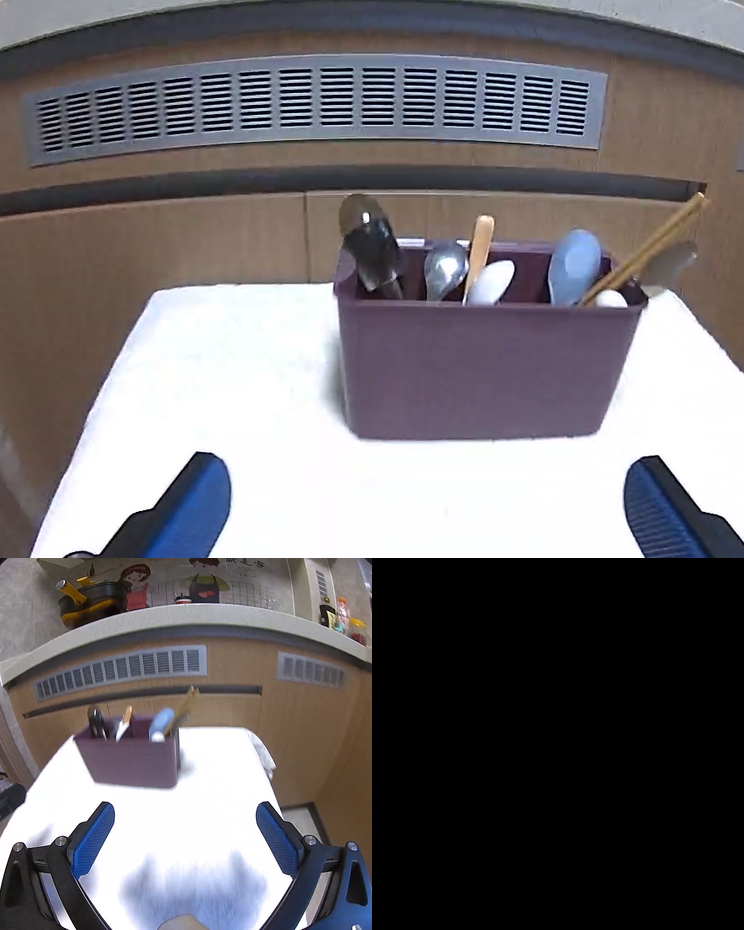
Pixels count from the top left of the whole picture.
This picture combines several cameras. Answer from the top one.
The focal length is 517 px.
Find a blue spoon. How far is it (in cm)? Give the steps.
Pixel: (575, 264)
Edges: (548, 265), (601, 270)
Apparent size = √((601 - 548)² + (270 - 265)²) = 53 px
True size ≈ 3.7 cm
Distance from the camera = focal length × true size / apparent size = 517 × 3.7 / 53 = 36.1 cm
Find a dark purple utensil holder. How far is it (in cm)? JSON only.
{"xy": [482, 366], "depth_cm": 30.2}
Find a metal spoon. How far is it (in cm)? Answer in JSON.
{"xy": [446, 270], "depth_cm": 33.1}
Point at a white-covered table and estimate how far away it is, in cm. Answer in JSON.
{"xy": [289, 415], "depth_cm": 34.6}
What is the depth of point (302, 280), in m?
0.523
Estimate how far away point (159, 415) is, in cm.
33.1
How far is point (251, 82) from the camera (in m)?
0.417
